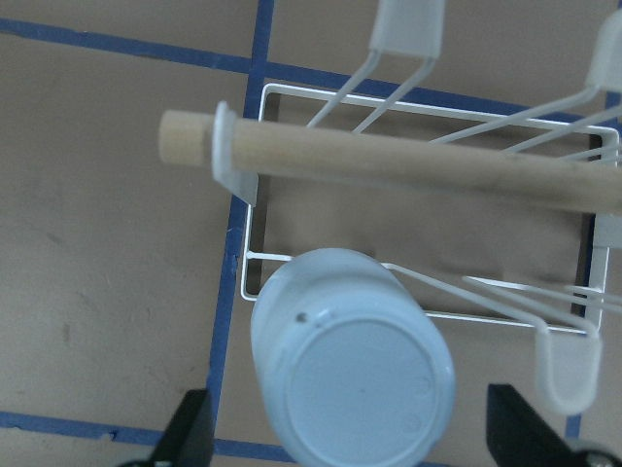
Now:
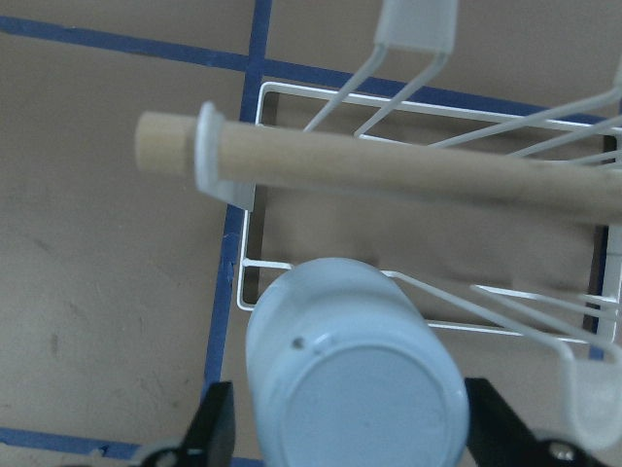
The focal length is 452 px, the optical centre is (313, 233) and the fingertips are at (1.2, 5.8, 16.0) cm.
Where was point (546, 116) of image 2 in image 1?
[527, 115]
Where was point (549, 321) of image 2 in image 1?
[538, 307]
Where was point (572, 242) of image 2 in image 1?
[560, 236]
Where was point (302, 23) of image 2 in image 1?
[302, 28]
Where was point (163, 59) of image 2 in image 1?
[170, 62]
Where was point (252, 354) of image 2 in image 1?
[257, 334]
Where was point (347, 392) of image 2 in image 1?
[345, 361]
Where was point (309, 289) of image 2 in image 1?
[310, 273]
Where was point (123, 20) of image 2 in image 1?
[132, 25]
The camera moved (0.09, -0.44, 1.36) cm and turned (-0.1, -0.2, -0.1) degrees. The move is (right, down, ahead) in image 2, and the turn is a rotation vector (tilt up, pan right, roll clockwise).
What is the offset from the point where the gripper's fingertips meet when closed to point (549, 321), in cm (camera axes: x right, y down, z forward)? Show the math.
In image 1: (538, 307)
Lens distortion: small, but the shift is too small to rely on once the turn is undone
Depth by eye ≈ 27.9 cm
Right of the camera = (x − centre x) × depth / focal length = (549 − 313) × 27.9 / 452 = 14.6 cm
Down from the camera = (y − centre y) × depth / focal length = (321 − 233) × 27.9 / 452 = 5.4 cm
From the fingertips = (right, down, depth) − fingertips = (14.6, 5.4, 27.9) − (1.2, 5.8, 16.0) = (13.4, -0.4, 11.9) cm
If I closed now, would that point be between the fingertips? no
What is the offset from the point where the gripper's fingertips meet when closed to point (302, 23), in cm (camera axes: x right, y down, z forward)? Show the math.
In image 1: (302, 28)
Lens distortion: small
With the camera's turn undone = (302, 28) rotated by (0.1, 0.2, 0.1) degrees = (304, 27)
Parallax in y = 27 − 23 = 4 px, too small to triangulate
Depth by eye ≈ 27.0 cm
Right of the camera = (x − centre x) × depth / focal length = (302 − 313) × 27.0 / 452 = -0.7 cm
Down from the camera = (y − centre y) × depth / focal length = (23 − 233) × 27.0 / 452 = -12.5 cm
From the fingertips = (right, down, depth) − fingertips = (-0.7, -12.5, 27.0) − (1.2, 5.8, 16.0) = (-1.9, -18.3, 11.0) cm
If I closed now, would that point be between the fingertips? no
